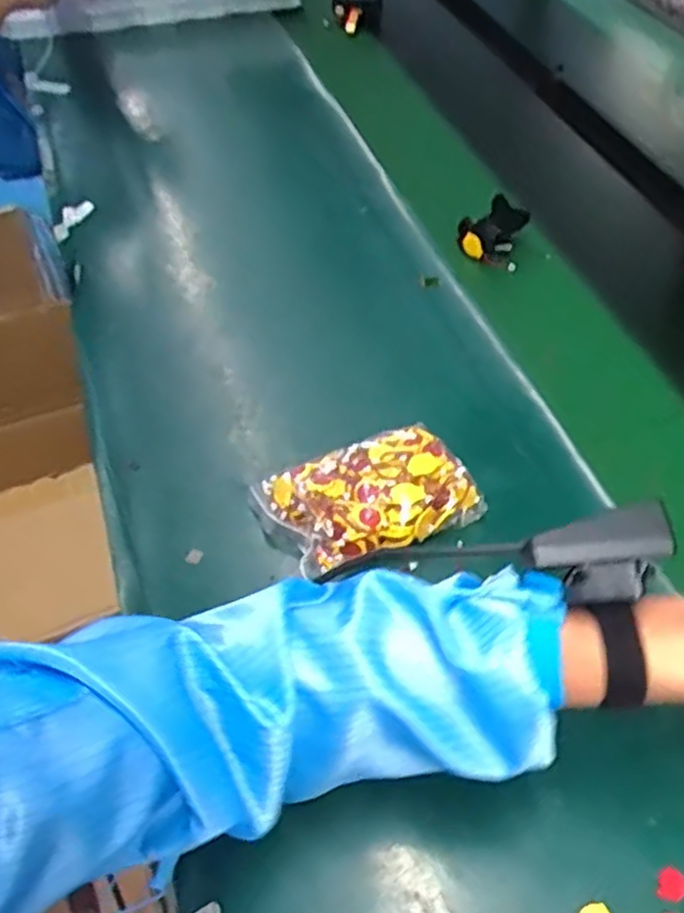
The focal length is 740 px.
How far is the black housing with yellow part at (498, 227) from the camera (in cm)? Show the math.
Opposite edges: (501, 192), (478, 263)
True size ~ 7.7 cm
Apparent size = sqrt((501 - 478)**2 + (263 - 192)**2) = 75 px
Distance = focal length * true size / apparent size = 740 * 7.7 / 75 = 76.0 cm
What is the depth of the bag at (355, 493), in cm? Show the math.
Opposite edges: (266, 535), (461, 461)
True size ~ 15.1 cm
Apparent size = sqrt((461 - 266)**2 + (535 - 461)**2) = 209 px
Distance = focal length * true size / apparent size = 740 * 15.1 / 209 = 53.5 cm
